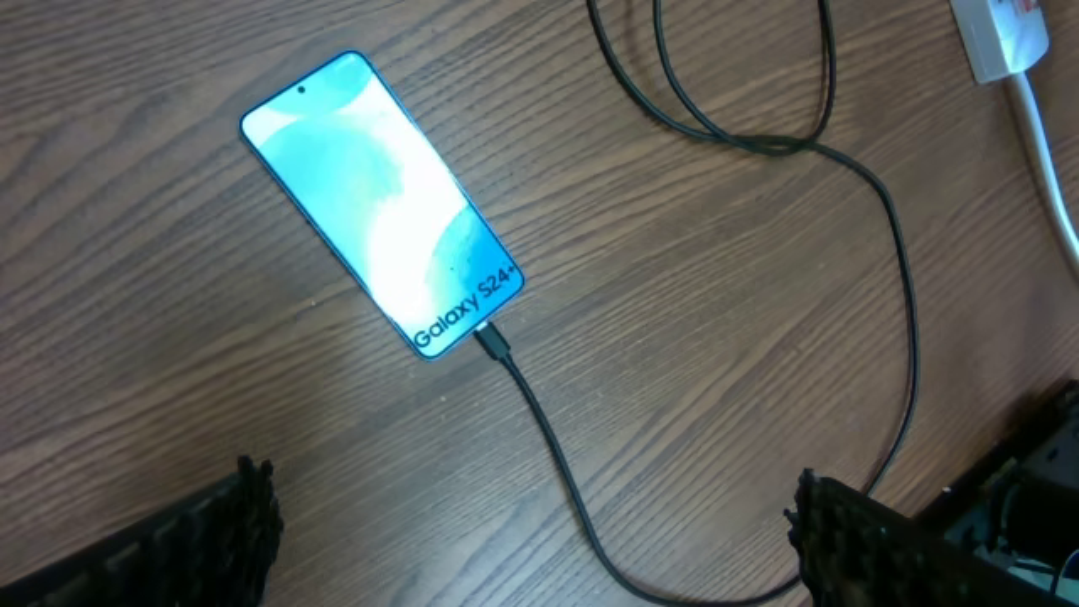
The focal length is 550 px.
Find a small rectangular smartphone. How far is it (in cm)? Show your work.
Location: (334, 137)
Opposite edges: (293, 83), (480, 322)
Size in the image = sqrt((480 - 293)^2 + (322 - 83)^2) = 303 px
Actual size: about 15.6 cm
Depth = focal length * actual size / size in the image = 550 * 15.6 / 303 = 28.3 cm
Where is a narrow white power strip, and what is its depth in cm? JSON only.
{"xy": [1009, 34], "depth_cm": 42.1}
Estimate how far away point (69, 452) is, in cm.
25.7
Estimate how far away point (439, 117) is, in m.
0.307
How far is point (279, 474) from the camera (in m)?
0.287
